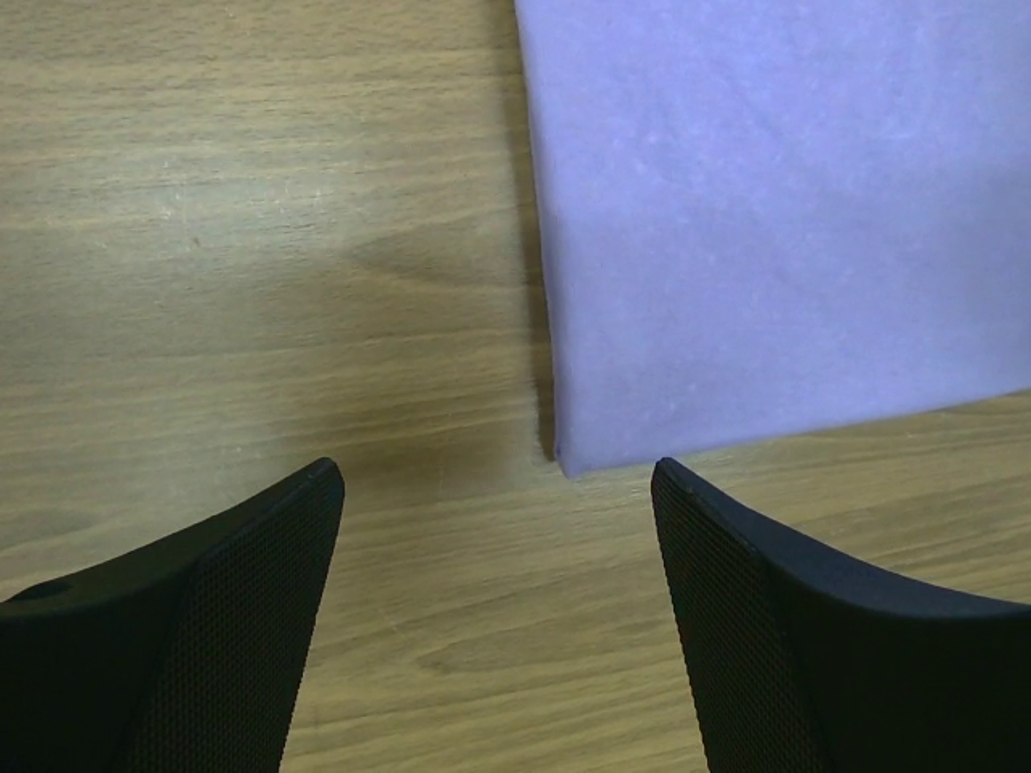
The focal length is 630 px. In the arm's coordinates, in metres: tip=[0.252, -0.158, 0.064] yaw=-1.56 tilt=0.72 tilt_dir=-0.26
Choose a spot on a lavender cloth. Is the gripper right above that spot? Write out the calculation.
Lavender cloth: at (785, 186)
Going straight down, the gripper lands at: (462, 424)
Error right in the image ≈ 0.104 m
Error up in the image ≈ 0.073 m
Image right, in the arm's axes = (cos(yaw), sin(yaw)) = (cos(-1.56), sin(-1.56)) = (0.011, -1.000)
Image up, in the arm's axes = (-sin(yaw), cos(yaw)) = (1.000, 0.011)
Move = error right × image right + error up × image up = 0.104 × (0.011, -1.000) + 0.073 × (1.000, 0.011) = (0.074, -0.103) m
Target = tip + move = (0.252, -0.158) + (0.074, -0.103) = (0.326, -0.261) m
Length of the move = √(0.074² + (-0.103)²) = 0.127 m
Lined up (within 0.02 m)? 0.127 ≥ 0.02, so no
